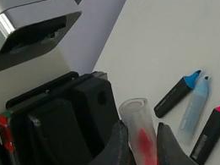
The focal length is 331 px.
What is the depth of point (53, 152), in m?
0.160
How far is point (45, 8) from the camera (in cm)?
14.5
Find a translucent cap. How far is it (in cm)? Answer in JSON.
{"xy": [133, 113], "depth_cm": 14.4}
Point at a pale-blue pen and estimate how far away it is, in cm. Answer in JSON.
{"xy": [195, 107], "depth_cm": 45.9}
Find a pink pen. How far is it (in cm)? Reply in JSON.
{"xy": [147, 148], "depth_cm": 14.5}
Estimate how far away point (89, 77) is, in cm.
19.4
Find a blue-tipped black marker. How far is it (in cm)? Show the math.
Pixel: (177, 94)
Edge pixels: (156, 115), (200, 70)
Size in the image = sqrt((200 - 156)**2 + (115 - 70)**2) = 63 px
Actual size ~ 9.8 cm
Depth = focal length * actual size / size in the image = 331 * 9.8 / 63 = 51.5 cm
